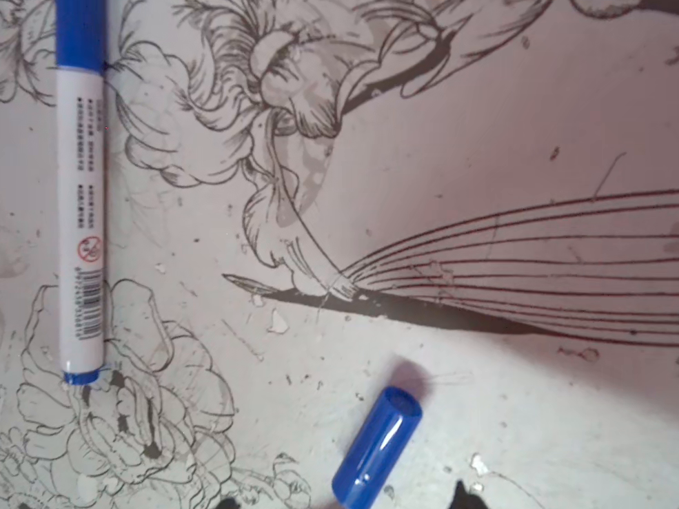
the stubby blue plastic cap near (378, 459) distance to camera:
5 in
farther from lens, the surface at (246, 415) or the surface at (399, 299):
the surface at (246, 415)
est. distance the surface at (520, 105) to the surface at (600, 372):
3 in
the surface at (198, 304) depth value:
6 in
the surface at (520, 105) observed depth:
5 in
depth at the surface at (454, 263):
5 in
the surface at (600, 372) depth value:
5 in
